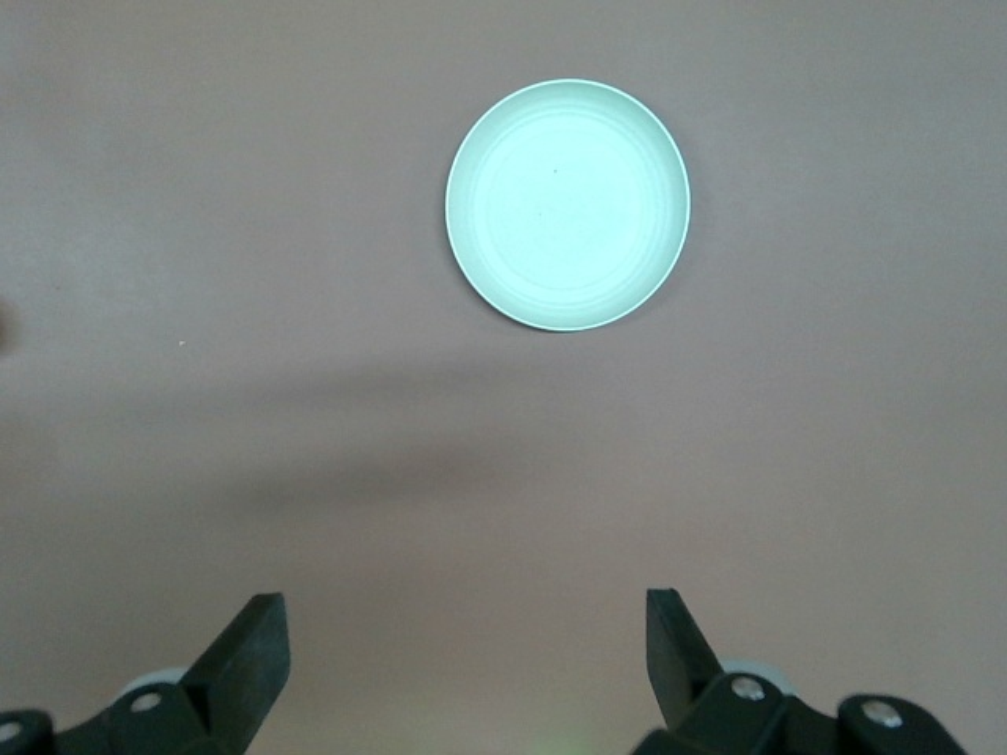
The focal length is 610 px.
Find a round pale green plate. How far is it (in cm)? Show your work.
Position in the image: (568, 203)
Edges: (567, 81), (567, 329)
Span in the image = 329 − 81 = 248 px
Real span ≈ 22.5 cm
Depth = focal length × real span ÷ span in the image = 610 × 22.5 ÷ 248 = 55.3 cm
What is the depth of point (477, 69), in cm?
55.8
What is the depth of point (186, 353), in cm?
60.1
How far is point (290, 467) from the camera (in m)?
0.619
